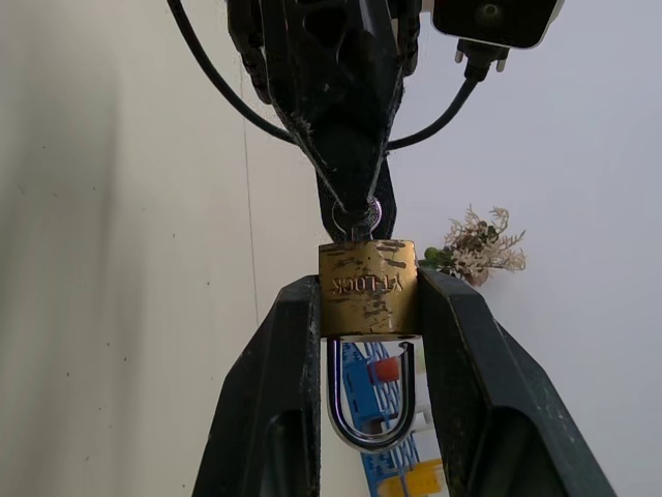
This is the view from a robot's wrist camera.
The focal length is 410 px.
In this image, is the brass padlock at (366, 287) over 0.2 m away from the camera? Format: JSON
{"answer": false}

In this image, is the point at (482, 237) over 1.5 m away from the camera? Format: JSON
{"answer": false}

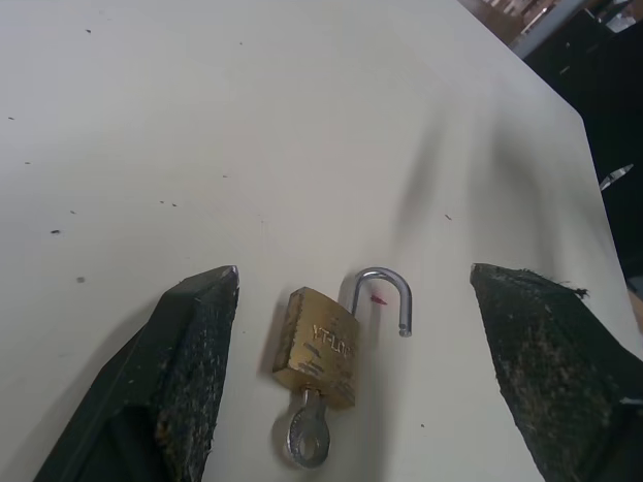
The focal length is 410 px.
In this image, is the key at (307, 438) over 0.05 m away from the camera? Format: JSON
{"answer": true}

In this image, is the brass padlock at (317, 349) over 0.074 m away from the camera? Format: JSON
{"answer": true}

